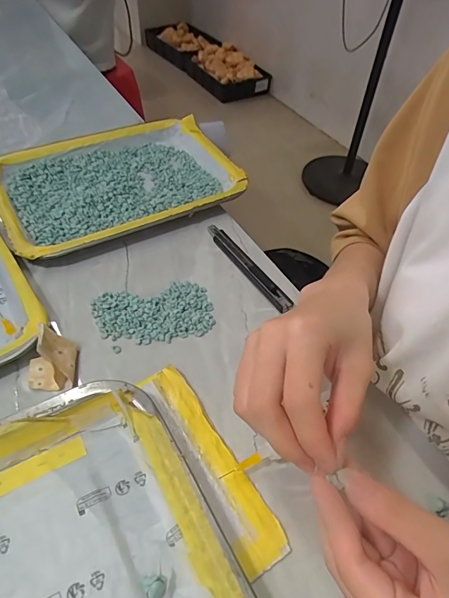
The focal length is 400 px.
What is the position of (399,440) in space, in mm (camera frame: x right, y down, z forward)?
(132, 108, 295)

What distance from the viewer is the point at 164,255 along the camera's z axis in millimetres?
421

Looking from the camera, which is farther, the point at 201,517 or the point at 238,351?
the point at 238,351

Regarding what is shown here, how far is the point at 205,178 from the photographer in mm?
506

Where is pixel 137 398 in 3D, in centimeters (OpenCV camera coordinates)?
(-6.2, 7.1, 28.1)

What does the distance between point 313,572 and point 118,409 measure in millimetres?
164

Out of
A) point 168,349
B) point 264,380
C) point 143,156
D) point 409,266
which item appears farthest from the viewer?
point 143,156

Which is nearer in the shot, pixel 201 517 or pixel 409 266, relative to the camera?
pixel 201 517

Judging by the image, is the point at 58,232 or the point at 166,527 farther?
the point at 58,232

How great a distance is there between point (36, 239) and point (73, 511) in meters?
0.279

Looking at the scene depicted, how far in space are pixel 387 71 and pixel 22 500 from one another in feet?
7.505

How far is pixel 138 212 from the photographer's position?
0.452m

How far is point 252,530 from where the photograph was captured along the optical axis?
244 millimetres

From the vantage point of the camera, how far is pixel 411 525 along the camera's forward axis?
178 mm

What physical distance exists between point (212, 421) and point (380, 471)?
12.9 centimetres

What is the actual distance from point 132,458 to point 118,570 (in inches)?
2.58

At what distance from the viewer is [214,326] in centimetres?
35.5

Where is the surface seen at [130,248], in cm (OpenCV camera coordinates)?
(-9.9, -5.3, 42.5)

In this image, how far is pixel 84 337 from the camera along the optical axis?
34.2 centimetres

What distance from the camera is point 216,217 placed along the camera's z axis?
0.460 metres

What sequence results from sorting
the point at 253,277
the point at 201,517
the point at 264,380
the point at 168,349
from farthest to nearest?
the point at 253,277 → the point at 168,349 → the point at 201,517 → the point at 264,380

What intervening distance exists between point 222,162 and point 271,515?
40.6 cm

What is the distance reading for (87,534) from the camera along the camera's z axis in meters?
0.236
